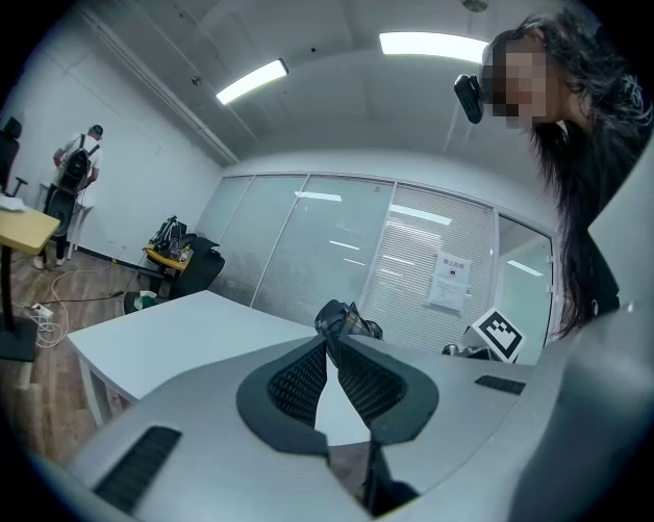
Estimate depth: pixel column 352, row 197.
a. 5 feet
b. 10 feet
a

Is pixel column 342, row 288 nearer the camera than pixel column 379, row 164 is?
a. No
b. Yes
b

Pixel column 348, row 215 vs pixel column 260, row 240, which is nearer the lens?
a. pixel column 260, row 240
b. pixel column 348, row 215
b

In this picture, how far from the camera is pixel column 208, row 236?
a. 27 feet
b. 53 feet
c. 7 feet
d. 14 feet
c

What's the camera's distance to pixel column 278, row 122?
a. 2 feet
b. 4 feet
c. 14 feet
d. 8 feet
d

